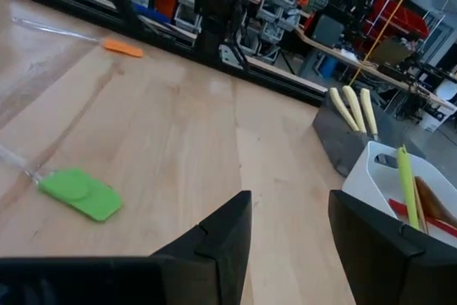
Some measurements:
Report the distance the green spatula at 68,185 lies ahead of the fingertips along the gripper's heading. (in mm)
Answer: 108 millimeters.
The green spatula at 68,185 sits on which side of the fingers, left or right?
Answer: Left.
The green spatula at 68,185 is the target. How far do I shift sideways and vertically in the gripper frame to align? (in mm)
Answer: 173 millimeters left, 48 millimeters down.
